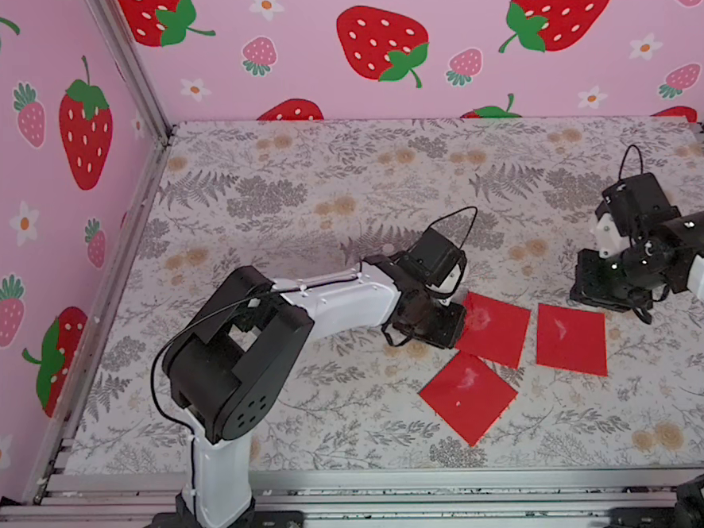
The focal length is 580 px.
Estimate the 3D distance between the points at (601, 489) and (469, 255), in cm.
40.9
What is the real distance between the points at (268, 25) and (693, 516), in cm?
98.9
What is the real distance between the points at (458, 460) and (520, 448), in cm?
9.2
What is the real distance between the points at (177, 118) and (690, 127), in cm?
110.4
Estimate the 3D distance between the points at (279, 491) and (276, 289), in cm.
44.0
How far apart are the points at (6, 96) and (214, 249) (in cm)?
40.2
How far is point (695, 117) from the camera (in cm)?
127.3
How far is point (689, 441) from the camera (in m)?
0.839
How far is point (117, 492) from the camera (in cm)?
81.8
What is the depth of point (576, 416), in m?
0.859
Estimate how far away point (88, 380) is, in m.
0.909
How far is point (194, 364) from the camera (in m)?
0.510
